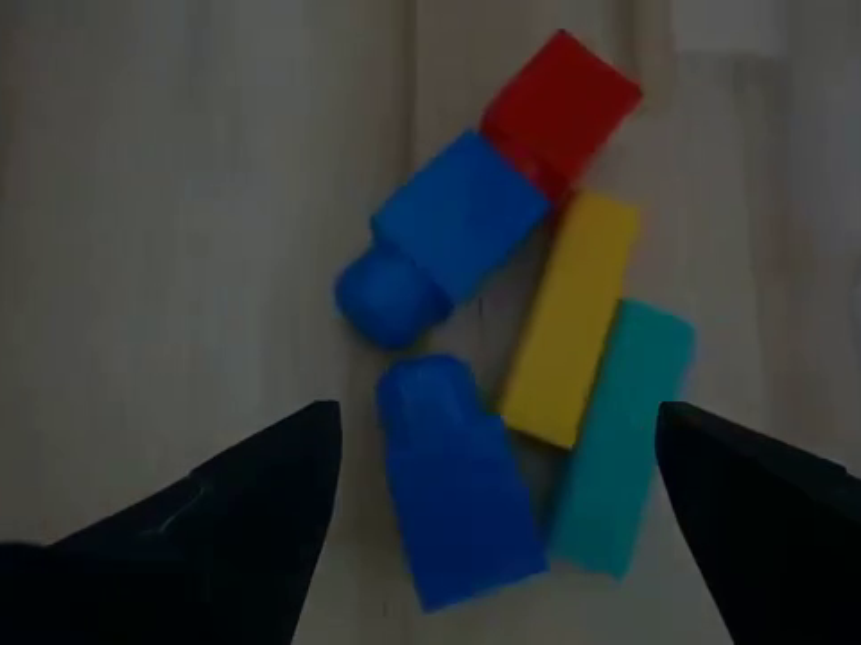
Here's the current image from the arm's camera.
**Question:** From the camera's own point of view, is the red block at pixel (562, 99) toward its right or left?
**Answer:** right

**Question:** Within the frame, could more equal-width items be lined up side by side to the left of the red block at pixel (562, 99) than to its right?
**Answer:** yes

